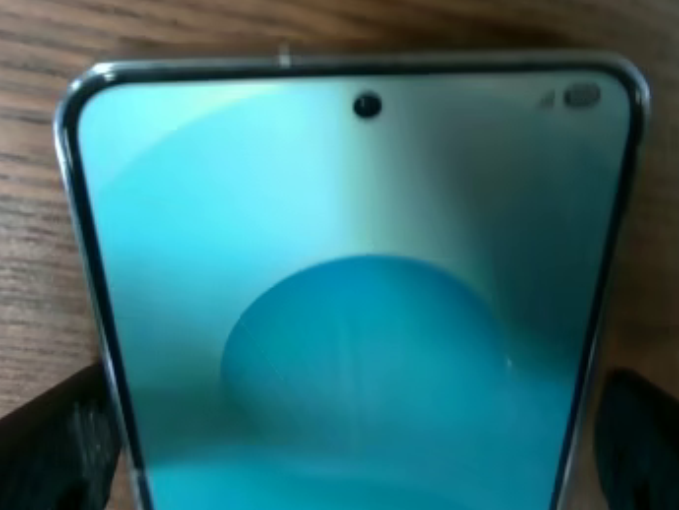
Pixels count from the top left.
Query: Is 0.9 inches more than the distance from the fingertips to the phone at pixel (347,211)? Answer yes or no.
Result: No.
